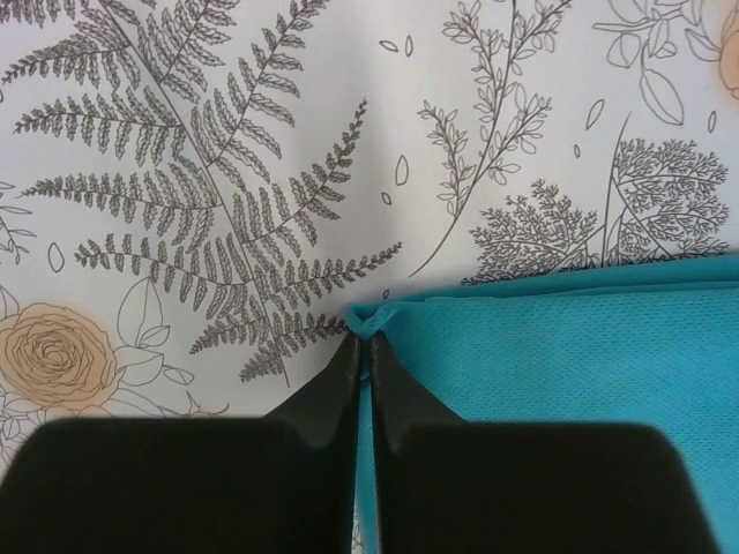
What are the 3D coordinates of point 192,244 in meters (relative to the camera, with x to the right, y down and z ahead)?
(-0.055, -0.012, 0.139)

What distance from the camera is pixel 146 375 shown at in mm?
153

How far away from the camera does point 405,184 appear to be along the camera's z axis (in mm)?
137

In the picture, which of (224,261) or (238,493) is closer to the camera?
(238,493)

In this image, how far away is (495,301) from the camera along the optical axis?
0.140 metres

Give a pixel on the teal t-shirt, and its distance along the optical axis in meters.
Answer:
[566,369], 0.143 meters

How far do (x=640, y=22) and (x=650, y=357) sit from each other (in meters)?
0.098

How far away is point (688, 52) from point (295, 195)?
0.121m

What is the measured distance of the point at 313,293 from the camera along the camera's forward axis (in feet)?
0.482

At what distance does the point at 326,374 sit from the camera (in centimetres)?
10.4

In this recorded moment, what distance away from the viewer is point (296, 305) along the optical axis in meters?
0.148

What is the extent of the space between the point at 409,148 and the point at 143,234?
0.276 feet

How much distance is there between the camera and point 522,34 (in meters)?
0.125

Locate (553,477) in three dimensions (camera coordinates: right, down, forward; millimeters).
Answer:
(13, 13, 31)

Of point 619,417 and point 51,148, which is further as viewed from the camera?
point 619,417

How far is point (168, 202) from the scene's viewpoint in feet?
0.441

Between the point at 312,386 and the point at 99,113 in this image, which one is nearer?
the point at 312,386

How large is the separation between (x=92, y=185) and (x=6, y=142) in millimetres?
24
